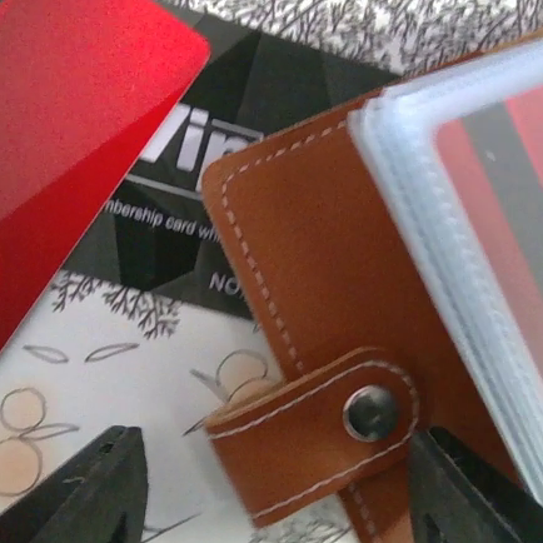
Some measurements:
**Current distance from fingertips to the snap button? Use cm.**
1.8 cm.

